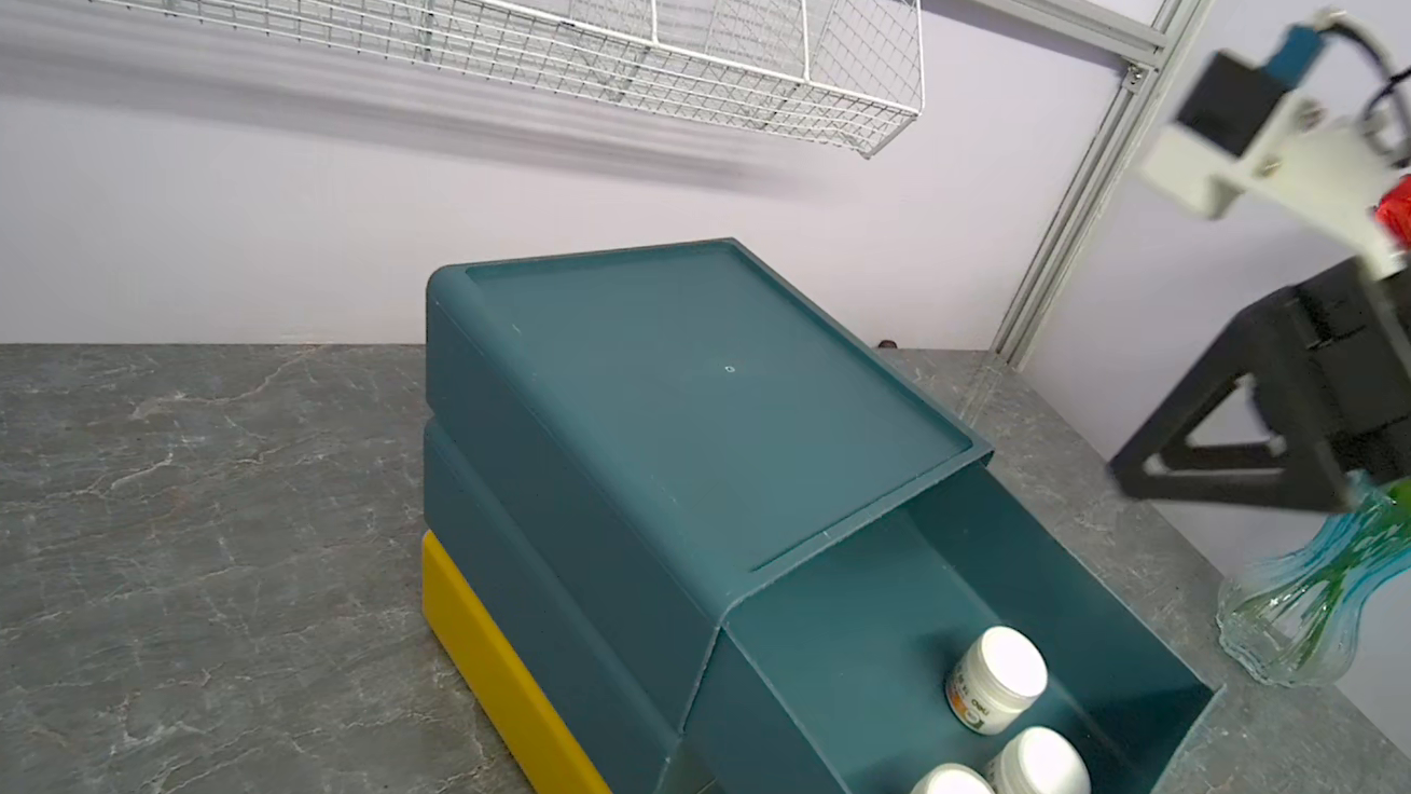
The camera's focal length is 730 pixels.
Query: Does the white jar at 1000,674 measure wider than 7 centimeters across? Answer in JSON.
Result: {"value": false}
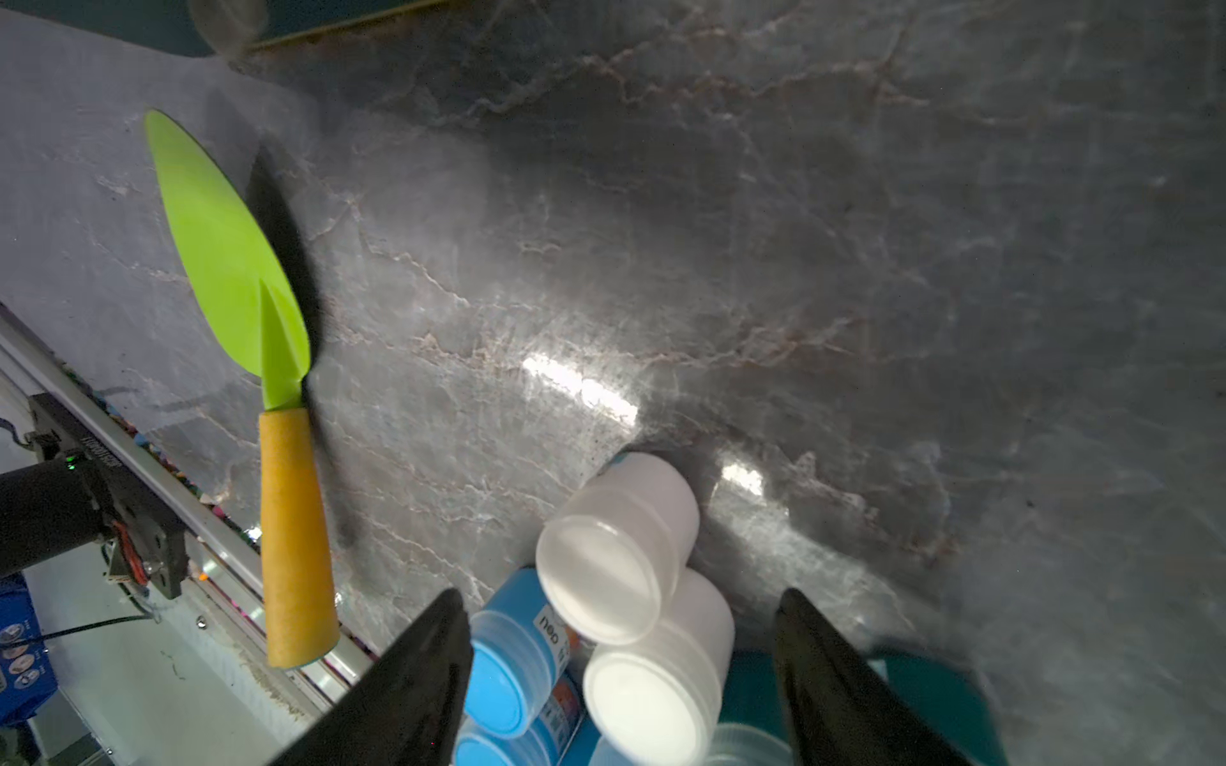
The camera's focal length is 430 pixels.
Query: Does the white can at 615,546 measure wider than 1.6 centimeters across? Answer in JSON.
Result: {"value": true}
